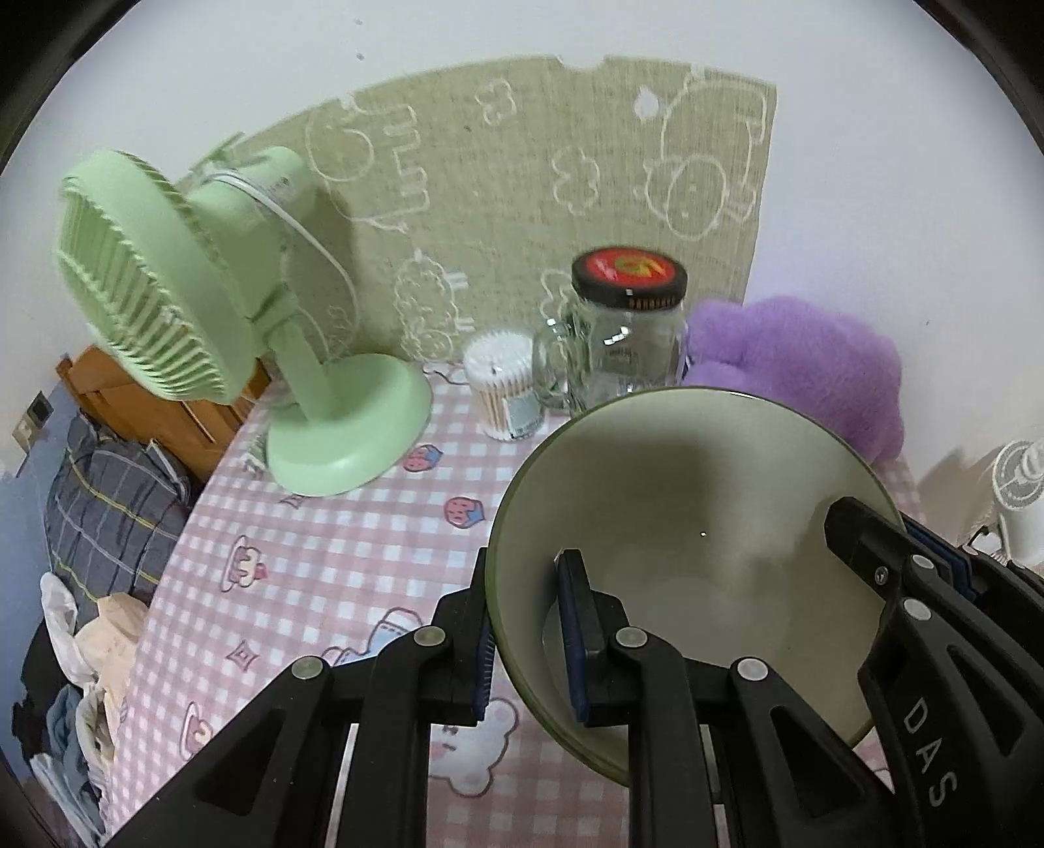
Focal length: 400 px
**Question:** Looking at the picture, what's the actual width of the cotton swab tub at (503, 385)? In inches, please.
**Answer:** 1.8 inches.

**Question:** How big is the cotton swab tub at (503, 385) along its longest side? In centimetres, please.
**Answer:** 8.6 centimetres.

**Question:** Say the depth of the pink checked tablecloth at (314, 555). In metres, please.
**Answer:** 0.268 metres.

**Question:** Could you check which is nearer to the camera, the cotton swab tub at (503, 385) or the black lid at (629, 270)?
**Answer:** The black lid.

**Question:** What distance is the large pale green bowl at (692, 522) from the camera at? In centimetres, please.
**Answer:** 14.7 centimetres.

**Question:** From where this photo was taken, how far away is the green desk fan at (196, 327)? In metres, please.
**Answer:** 0.133 metres.

